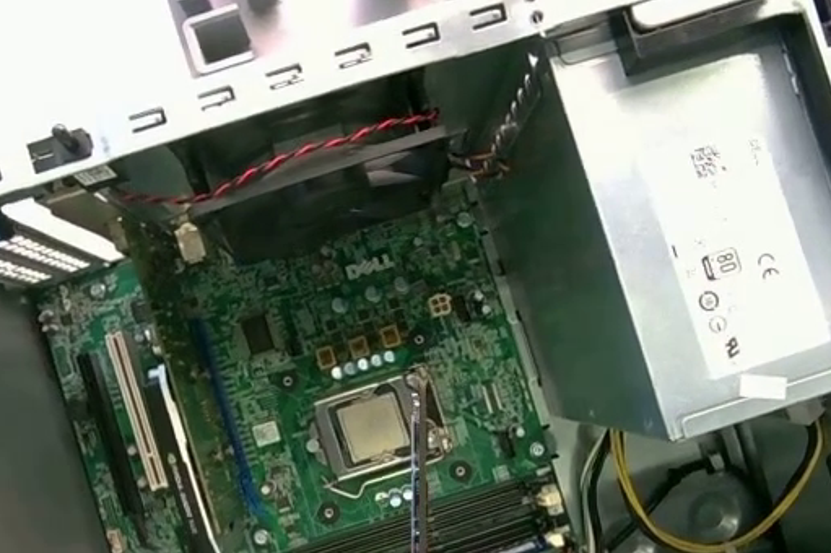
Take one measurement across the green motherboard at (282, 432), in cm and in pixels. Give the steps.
True size ≈ 24.2 cm
Edges: (91, 483), (522, 368)
Size in the image = √((522 - 91)² + (483 - 368)²) = 446 px
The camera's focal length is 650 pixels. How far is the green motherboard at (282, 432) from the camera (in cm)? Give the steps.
Depth = focal length · true size / size in the image = 650 · 24.2 / 446 = 35.3 cm
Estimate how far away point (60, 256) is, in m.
0.311
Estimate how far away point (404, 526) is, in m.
0.345
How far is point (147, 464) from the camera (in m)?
0.334
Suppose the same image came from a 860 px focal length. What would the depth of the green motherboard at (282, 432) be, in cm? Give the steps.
Depth = focal length · true size / size in the image = 860 · 24.2 / 446 = 46.7 cm
